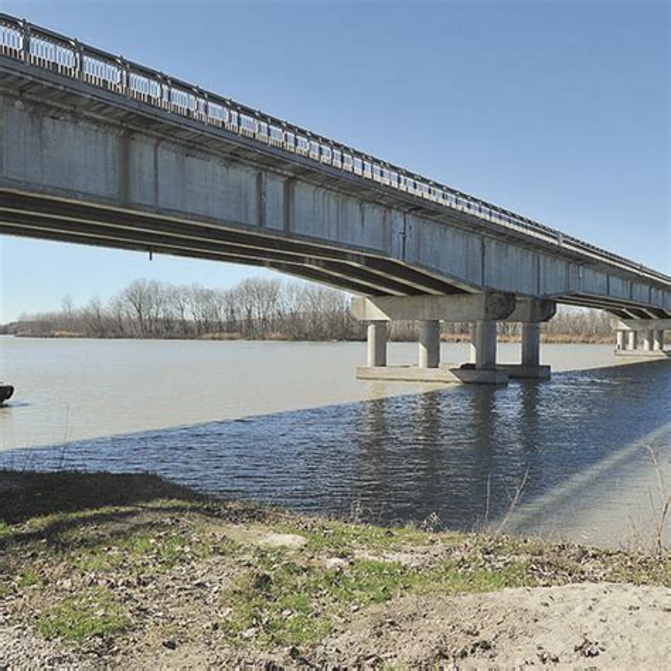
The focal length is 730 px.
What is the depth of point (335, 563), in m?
8.86
